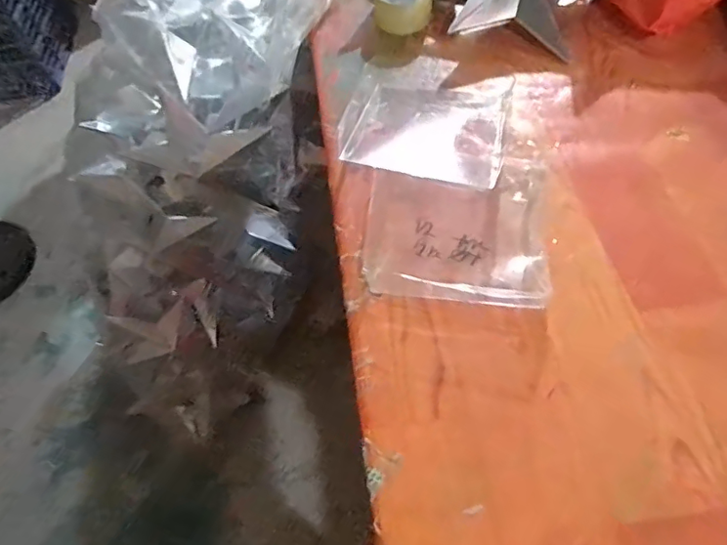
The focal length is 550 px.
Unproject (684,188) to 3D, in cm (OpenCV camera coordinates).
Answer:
(34.0, -9.0, 58.1)

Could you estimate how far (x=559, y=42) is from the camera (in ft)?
2.402

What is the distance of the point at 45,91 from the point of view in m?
2.171

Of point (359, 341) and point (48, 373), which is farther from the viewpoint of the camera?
point (48, 373)

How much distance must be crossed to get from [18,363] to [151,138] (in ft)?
3.102

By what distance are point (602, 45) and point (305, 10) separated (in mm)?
418

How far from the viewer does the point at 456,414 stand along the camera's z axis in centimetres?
46.5

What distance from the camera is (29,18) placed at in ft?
6.367

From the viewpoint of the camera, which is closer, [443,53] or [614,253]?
[614,253]

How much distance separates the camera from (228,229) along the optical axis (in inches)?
37.50

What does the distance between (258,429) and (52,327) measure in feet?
2.332

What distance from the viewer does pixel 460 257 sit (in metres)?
0.552

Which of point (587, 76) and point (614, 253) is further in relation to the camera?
point (587, 76)

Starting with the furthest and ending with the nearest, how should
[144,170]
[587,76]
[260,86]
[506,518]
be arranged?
[144,170] → [260,86] → [587,76] → [506,518]

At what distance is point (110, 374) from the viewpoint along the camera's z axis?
1.284 m

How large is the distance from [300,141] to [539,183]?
407mm

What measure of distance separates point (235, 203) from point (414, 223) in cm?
42.3

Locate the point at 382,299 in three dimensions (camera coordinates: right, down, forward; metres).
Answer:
(0.019, 0.026, 0.533)

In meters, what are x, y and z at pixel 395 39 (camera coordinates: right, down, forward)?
(0.044, -0.326, 0.767)

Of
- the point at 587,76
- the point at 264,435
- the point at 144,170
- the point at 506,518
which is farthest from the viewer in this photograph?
the point at 264,435

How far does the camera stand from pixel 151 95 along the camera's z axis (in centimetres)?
78.0

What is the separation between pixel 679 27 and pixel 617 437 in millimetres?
553

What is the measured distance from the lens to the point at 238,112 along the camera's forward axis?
781 mm
